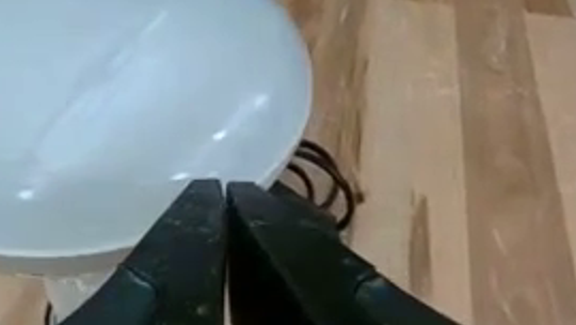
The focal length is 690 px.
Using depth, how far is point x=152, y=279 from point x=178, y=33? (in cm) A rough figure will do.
7 cm
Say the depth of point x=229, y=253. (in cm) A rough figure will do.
9 cm
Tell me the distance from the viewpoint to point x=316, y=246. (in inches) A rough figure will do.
3 in
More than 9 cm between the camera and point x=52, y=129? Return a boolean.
true
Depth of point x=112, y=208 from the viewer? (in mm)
112 mm
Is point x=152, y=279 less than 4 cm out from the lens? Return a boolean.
false
